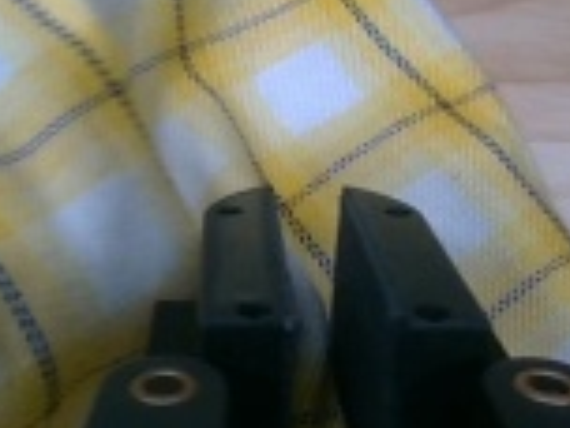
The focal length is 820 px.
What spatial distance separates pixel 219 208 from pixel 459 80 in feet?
0.18

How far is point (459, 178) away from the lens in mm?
106

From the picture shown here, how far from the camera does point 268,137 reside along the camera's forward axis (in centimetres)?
10.6

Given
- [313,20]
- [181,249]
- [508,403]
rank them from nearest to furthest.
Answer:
[508,403] < [181,249] < [313,20]

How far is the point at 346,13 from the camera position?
12.0 centimetres

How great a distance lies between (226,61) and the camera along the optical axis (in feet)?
0.37

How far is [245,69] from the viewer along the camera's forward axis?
4.39 inches

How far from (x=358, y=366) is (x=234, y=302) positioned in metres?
0.01

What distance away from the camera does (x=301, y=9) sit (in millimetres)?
118

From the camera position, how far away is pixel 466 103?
12.6 centimetres

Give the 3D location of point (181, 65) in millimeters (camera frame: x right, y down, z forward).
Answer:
(-14, -20, 110)

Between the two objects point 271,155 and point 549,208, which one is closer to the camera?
point 271,155

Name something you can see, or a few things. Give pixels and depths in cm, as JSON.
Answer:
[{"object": "sleeve fabric", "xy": [313, 114], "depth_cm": 10.9}]

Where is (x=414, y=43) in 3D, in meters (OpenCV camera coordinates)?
(0.019, -0.026, 0.125)

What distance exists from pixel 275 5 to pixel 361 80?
0.056 ft

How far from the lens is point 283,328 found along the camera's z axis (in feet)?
0.25

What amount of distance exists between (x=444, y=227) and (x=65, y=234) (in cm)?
4.5

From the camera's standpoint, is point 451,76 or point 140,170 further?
point 451,76
